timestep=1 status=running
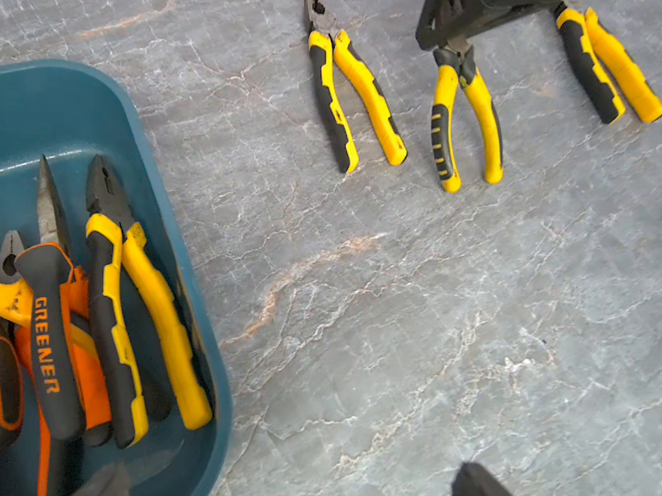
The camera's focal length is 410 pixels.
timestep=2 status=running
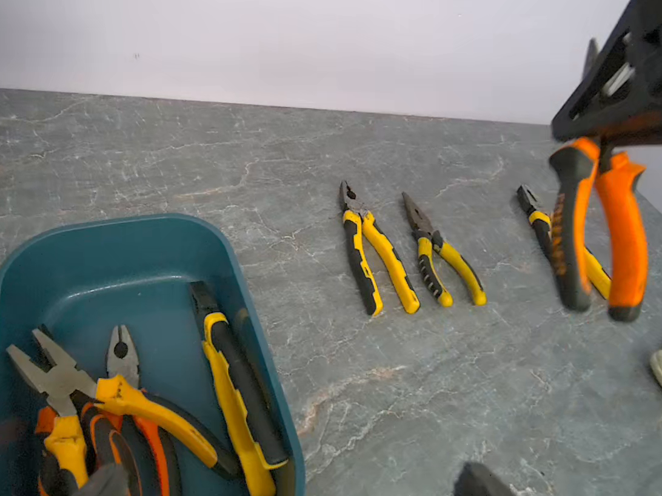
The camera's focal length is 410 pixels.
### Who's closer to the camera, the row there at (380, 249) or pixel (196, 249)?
pixel (196, 249)

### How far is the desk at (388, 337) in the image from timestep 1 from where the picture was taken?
271 mm

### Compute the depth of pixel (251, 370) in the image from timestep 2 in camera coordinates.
274 mm

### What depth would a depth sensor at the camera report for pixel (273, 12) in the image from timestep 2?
544 mm

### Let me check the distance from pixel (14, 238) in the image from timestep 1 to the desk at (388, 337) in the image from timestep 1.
237 mm

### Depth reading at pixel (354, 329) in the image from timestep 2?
383 mm

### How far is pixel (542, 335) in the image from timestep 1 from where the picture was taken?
298 mm

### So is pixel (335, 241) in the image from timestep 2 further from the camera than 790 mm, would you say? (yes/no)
no

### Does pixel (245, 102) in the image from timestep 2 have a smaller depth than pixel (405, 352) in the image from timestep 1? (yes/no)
no

